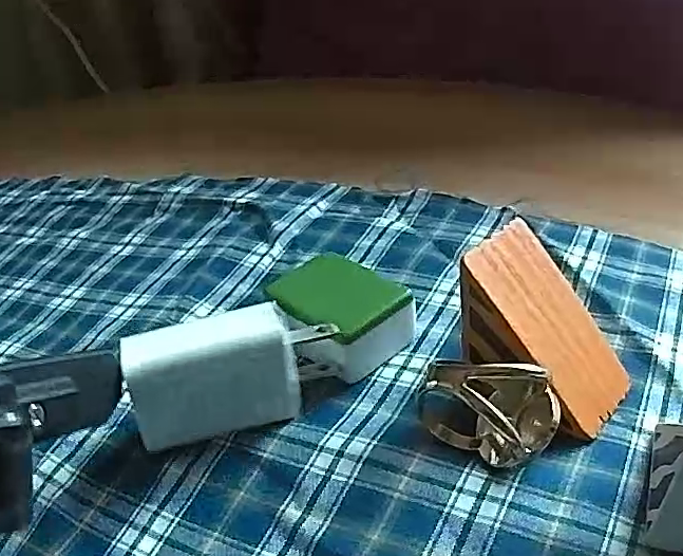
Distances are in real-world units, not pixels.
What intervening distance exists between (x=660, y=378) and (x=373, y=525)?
9.8cm

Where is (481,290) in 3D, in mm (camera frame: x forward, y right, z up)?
(161, 35, -2)

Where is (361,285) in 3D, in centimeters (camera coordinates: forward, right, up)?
(19.7, 0.6, -0.2)

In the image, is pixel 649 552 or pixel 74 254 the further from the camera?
pixel 74 254

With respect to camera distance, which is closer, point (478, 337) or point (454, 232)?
point (478, 337)

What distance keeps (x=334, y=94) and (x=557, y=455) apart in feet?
1.054

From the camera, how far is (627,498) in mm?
141

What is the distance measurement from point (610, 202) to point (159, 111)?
32.3cm

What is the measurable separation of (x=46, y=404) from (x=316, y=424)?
0.075 m

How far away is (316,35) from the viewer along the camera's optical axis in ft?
1.749

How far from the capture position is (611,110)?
1.219ft

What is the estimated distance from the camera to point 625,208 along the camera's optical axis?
264 millimetres

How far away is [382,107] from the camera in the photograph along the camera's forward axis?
0.390 meters

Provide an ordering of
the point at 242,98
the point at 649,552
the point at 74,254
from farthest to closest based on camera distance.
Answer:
the point at 242,98 > the point at 74,254 > the point at 649,552

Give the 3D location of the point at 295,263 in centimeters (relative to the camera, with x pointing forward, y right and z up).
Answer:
(24.7, -1.7, 0.6)

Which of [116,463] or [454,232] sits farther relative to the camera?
[454,232]

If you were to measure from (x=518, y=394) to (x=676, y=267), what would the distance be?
11.2 centimetres

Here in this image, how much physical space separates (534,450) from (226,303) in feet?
0.406

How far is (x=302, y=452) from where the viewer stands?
0.167 metres

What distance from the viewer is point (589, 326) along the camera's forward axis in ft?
0.572

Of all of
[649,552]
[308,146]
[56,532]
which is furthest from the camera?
[308,146]

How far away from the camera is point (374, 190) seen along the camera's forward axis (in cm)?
29.1

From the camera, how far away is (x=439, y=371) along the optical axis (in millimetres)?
163
